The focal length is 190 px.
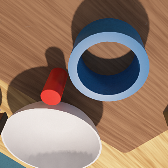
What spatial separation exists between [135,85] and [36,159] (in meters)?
0.24

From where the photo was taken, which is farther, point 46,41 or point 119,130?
point 119,130

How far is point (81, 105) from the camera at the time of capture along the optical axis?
0.33 m

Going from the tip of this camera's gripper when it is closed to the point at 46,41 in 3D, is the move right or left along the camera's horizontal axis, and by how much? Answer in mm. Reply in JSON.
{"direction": "left", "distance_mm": 57}

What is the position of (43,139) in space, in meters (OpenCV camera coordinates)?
(-0.079, 0.110, 0.374)

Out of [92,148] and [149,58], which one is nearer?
[149,58]

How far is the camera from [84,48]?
0.701ft

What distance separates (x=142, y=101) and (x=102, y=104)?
67mm

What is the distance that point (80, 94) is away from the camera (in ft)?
1.04

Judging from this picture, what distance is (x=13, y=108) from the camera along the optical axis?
0.35 metres

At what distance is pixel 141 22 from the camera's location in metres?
0.24

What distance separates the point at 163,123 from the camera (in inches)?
13.32

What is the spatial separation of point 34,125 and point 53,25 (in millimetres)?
197

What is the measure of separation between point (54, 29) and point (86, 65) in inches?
2.69

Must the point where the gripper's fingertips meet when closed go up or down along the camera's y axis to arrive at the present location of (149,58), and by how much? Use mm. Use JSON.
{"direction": "up", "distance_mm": 52}

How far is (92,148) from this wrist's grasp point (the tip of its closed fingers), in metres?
0.25

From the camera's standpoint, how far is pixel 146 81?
0.29m

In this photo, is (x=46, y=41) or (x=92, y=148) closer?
(x=46, y=41)

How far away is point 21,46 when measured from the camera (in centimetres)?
27.5

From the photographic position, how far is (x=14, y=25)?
0.26 m

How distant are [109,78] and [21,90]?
0.15 metres

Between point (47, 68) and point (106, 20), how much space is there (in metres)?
0.12

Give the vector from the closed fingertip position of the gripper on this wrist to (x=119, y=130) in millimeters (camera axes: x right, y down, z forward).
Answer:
(64, 73, 252)

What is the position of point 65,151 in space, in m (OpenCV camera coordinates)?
(-0.035, 0.132, 0.373)

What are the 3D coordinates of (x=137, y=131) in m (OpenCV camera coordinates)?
(0.101, 0.090, 0.356)
